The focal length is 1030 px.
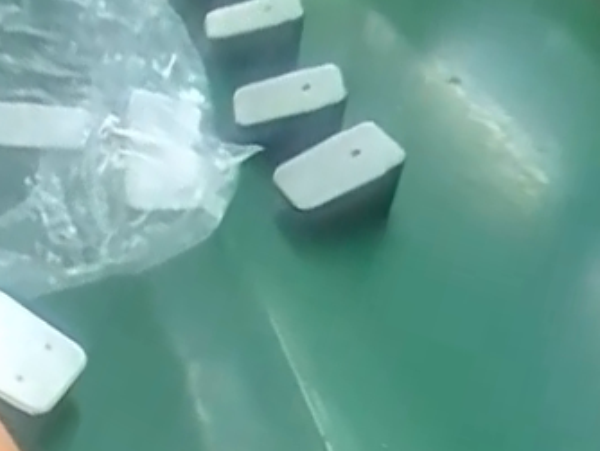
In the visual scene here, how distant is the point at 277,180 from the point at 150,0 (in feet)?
0.444

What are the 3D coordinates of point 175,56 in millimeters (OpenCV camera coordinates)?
(-75, -101, 617)

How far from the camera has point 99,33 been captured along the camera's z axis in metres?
0.592

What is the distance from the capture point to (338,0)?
0.977 metres

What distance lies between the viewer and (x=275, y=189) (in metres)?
0.564

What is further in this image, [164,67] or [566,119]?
[566,119]

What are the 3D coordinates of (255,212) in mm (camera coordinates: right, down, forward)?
(-24, -7, 562)

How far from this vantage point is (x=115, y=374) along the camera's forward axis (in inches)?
18.30

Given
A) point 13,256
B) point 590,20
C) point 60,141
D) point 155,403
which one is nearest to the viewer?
point 155,403

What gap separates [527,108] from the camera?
86.9 centimetres

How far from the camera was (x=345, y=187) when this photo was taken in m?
0.563

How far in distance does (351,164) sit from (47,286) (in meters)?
0.178

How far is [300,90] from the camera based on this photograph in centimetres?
62.2

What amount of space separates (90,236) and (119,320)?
47 millimetres

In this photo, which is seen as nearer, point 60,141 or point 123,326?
point 123,326

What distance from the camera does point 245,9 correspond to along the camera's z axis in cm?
69.3

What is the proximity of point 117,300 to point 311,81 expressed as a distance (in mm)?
199

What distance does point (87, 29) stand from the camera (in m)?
0.615

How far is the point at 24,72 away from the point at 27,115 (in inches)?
2.38

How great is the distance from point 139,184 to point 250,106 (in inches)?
5.66

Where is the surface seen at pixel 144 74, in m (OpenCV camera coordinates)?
(-0.093, -0.090, 0.611)

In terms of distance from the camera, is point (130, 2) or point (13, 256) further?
point (130, 2)

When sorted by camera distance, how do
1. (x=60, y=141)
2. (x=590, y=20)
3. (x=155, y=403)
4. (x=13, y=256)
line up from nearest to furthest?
(x=155, y=403) → (x=13, y=256) → (x=60, y=141) → (x=590, y=20)
